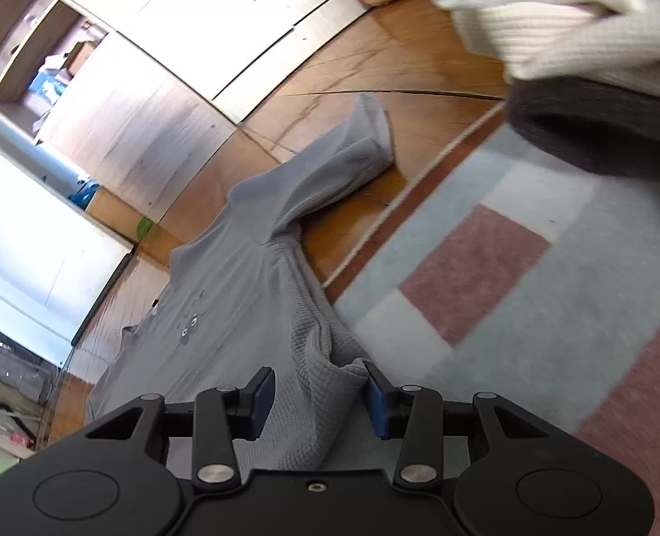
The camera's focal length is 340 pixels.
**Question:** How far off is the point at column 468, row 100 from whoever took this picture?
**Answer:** roughly 26.5 cm

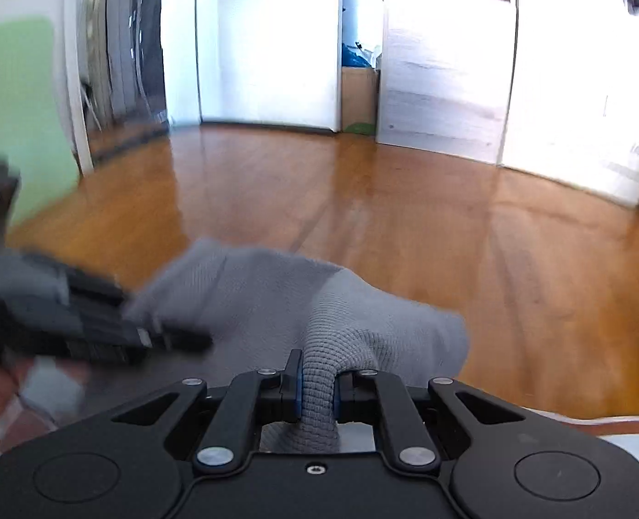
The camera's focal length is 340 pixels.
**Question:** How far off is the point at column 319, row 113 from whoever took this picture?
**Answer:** roughly 121.5 cm

